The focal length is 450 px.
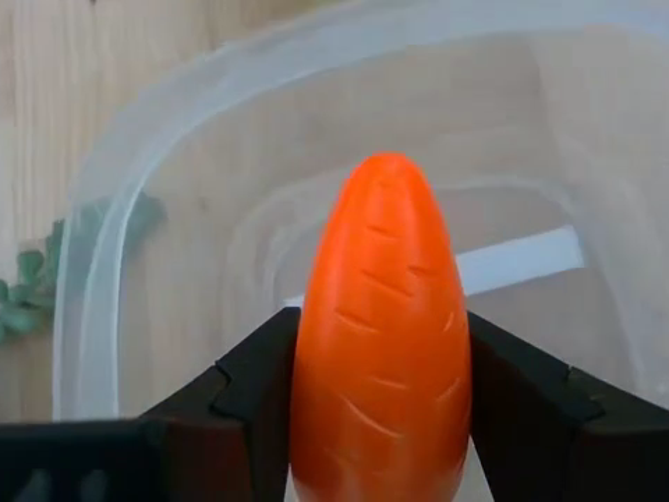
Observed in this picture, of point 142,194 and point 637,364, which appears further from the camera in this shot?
point 142,194

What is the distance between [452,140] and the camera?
0.448 ft

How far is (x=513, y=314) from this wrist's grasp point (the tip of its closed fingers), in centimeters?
4.1

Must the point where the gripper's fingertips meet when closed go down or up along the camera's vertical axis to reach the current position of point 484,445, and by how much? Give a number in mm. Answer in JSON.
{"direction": "down", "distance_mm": 18}

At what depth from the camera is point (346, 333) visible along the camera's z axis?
7.5cm

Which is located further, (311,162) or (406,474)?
(311,162)

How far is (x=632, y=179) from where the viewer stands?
0.12 m

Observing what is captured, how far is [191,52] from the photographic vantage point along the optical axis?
0.16 m

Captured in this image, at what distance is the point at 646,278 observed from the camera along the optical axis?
0.12 meters

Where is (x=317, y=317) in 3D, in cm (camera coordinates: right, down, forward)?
(-0.3, 1.2, 7.9)

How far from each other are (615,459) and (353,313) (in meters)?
0.04

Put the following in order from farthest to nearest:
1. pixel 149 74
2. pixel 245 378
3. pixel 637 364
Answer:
1. pixel 149 74
2. pixel 637 364
3. pixel 245 378

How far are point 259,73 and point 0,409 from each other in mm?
142

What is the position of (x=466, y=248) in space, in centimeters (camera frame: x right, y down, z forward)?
(3.8, -0.1, 12.9)

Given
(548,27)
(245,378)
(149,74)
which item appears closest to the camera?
(245,378)

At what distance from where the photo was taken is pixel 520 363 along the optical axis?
7.6cm

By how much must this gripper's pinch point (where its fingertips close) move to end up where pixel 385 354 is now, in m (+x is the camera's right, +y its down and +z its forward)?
(-0.004, -0.003, -0.035)

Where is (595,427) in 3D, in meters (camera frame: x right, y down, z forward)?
(0.033, 0.023, 0.056)

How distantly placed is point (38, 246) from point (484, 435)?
5.99 inches

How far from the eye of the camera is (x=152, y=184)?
15.4cm

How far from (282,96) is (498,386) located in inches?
4.49

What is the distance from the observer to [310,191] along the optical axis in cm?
14.2

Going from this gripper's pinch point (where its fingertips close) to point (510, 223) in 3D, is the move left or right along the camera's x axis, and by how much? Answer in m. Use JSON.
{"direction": "right", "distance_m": 0.039}

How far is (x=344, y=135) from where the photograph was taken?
0.475ft

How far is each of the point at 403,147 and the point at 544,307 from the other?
0.06 meters

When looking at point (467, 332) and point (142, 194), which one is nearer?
point (467, 332)

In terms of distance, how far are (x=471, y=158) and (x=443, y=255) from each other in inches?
2.57
